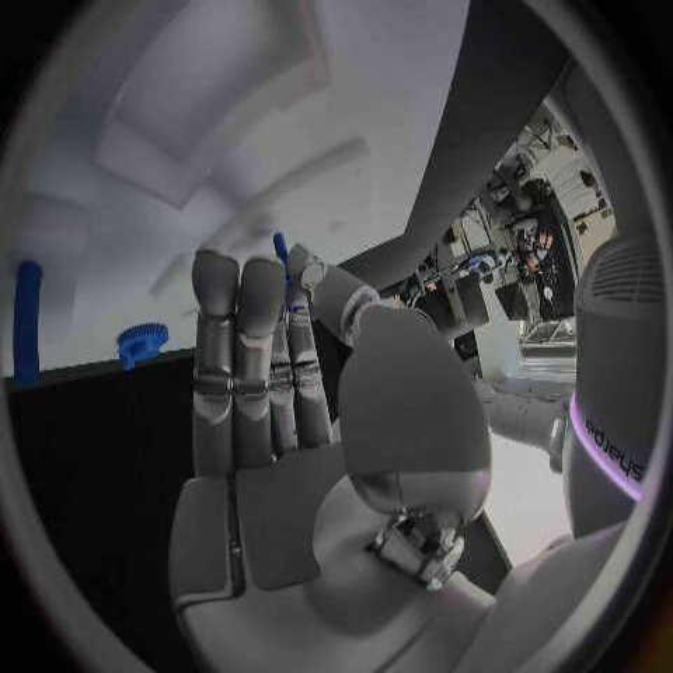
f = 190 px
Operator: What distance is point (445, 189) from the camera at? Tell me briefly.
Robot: In camera coordinates, point (445, 189) has a depth of 15.4 centimetres.
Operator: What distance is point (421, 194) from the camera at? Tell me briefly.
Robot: In camera coordinates, point (421, 194) has a depth of 15.3 centimetres.
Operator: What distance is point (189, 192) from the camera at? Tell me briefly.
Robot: In camera coordinates, point (189, 192) has a depth of 6.3 centimetres.
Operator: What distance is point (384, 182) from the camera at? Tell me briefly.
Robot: In camera coordinates, point (384, 182) has a depth of 11.9 centimetres.
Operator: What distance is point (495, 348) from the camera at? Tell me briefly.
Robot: In camera coordinates, point (495, 348) has a depth of 252.2 centimetres.
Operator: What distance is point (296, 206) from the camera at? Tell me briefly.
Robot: In camera coordinates, point (296, 206) has a depth of 10.8 centimetres.
